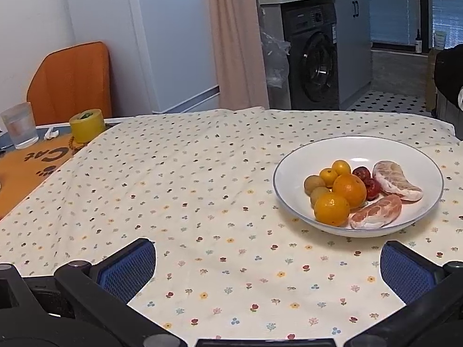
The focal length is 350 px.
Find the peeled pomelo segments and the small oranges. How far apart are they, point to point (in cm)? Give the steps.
Peeled pomelo segments: at (396, 181), depth ≈ 40.8 cm
Small oranges: at (349, 190), depth ≈ 38.7 cm
Difference in the image plane ≈ 6.6 cm
Depth difference = 40.8 − 38.7 = 2.1 cm
Distance = √(difference in the image plane² + depth difference²) = √(6.6² + 2.1²) = 6.9 cm
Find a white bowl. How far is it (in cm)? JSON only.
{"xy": [431, 172], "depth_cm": 40.4}
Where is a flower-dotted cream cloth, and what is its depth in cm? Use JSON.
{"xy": [209, 205], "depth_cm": 45.1}
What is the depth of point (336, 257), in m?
0.346
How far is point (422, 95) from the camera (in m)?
2.629
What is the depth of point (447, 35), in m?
2.422
